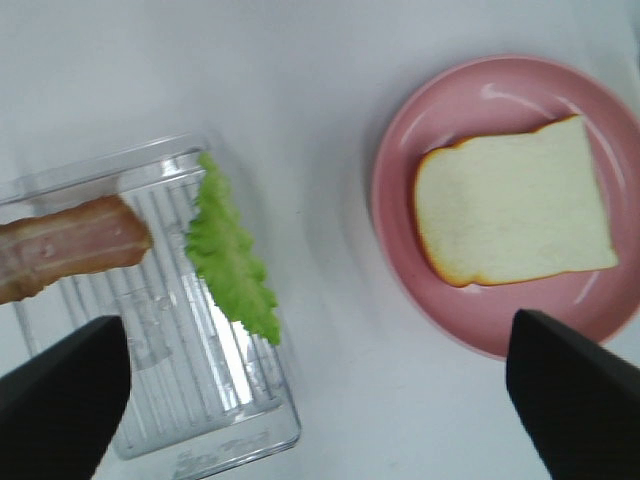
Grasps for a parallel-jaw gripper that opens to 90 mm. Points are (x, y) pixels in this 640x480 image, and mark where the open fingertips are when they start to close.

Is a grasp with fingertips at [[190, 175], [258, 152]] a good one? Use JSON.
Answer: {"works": false, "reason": "off_balance"}

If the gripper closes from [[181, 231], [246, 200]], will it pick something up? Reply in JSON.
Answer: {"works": true}

